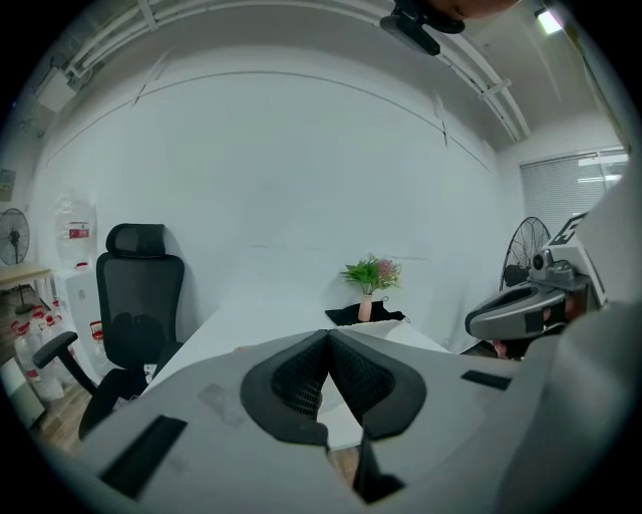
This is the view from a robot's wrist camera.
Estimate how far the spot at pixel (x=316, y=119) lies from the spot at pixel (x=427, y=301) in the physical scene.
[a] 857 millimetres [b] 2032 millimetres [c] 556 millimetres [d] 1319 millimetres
d

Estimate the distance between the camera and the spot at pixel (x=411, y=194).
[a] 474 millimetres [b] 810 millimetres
b

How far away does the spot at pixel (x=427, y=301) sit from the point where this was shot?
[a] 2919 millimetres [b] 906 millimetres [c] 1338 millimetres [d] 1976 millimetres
b

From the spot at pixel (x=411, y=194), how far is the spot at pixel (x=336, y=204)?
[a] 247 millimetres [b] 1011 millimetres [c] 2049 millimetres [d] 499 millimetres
d

